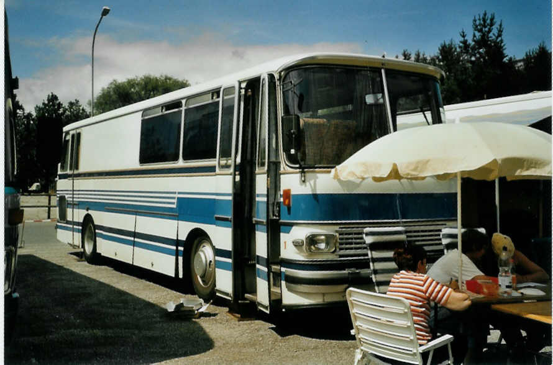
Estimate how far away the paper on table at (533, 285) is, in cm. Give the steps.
Endpoints: (516, 285), (546, 284)
Actual span ~ 26.4 cm
Apparent span = sqrt((546 - 516)**2 + (285 - 284)**2) = 30 px
Focal length ~ 650 px
Distance from the camera = focal length * actual span / apparent span = 650 * 26.4 / 30 = 572.0 cm
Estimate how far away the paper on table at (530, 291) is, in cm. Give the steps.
Endpoints: (518, 291), (545, 293)
Actual span ~ 23.1 cm
Apparent span = sqrt((545 - 518)**2 + (293 - 291)**2) = 27 px
Distance from the camera = focal length * actual span / apparent span = 650 * 23.1 / 27 = 556.1 cm
